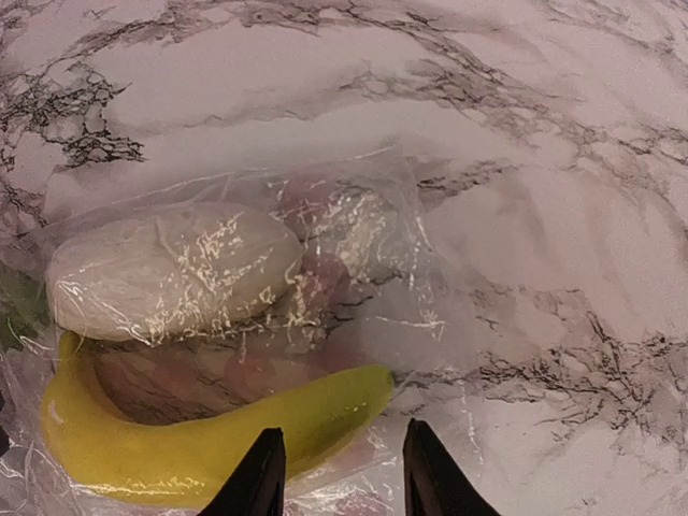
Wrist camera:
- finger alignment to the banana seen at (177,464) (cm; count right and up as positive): [-6, -3]
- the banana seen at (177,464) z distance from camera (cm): 11
